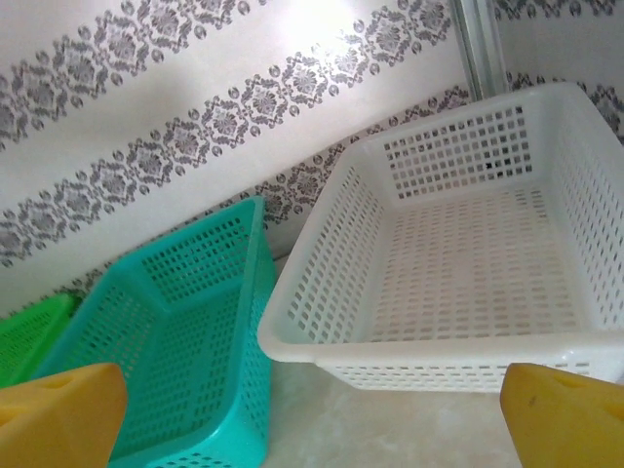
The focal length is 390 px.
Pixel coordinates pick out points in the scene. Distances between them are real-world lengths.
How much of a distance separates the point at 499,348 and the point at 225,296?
0.41m

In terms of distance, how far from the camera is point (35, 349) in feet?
1.52

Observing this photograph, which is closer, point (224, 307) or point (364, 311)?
point (364, 311)

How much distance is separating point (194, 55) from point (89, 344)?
1.239 feet

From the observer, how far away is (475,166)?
471mm

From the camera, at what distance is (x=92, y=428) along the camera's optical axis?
8.0cm

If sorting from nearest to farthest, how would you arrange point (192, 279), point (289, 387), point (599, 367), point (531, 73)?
point (599, 367) < point (289, 387) < point (531, 73) < point (192, 279)

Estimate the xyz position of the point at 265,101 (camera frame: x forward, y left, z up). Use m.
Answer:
(0.507, 0.062, 0.180)

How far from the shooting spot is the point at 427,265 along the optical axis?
1.365 ft

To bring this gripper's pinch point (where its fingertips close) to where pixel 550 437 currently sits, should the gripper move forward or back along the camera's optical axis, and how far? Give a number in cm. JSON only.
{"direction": "back", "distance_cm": 1.7}

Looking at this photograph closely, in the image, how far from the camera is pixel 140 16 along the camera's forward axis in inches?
17.40

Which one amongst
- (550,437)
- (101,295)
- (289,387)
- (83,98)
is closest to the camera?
(550,437)

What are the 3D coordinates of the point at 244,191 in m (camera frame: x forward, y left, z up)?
(0.562, 0.099, 0.068)

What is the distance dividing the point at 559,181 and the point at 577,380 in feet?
1.23

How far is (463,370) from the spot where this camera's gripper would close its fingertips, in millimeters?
185

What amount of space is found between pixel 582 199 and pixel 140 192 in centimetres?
52.0

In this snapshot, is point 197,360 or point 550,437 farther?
point 197,360

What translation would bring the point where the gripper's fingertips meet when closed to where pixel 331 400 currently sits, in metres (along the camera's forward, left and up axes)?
(0.250, -0.017, -0.110)

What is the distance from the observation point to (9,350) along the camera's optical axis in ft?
1.98

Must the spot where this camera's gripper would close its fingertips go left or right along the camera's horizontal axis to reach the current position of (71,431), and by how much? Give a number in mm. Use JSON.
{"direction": "left", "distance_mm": 47}

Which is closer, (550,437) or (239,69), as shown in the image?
(550,437)

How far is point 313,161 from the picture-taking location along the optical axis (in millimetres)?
554

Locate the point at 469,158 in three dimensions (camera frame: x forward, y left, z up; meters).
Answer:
(0.471, -0.194, 0.098)

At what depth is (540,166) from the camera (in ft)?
1.43

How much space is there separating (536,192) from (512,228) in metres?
0.07

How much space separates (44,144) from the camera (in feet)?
1.62

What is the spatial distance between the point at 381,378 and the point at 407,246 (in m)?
0.20
